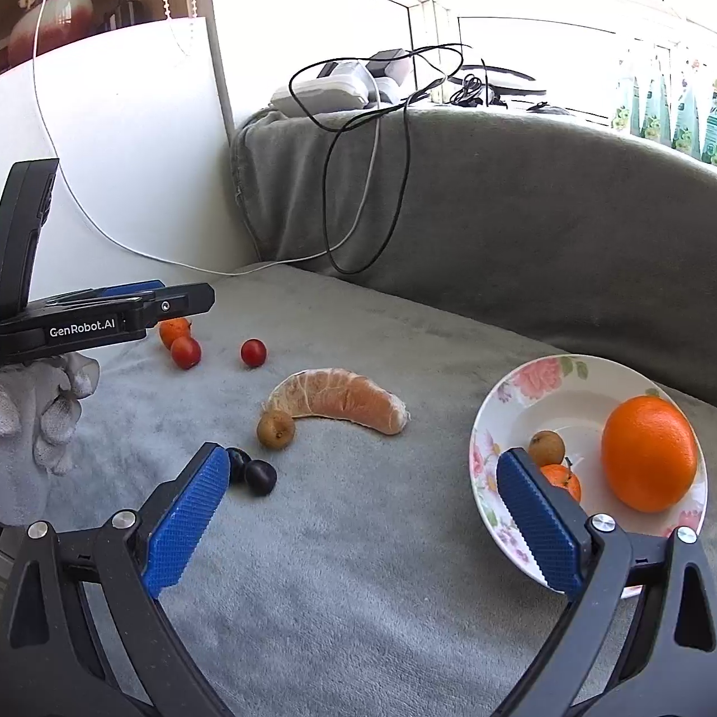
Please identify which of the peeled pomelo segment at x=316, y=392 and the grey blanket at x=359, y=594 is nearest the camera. grey blanket
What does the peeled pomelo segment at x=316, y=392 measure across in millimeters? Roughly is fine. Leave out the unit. 38
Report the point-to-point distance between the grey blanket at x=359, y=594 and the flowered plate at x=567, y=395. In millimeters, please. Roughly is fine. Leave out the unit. 196
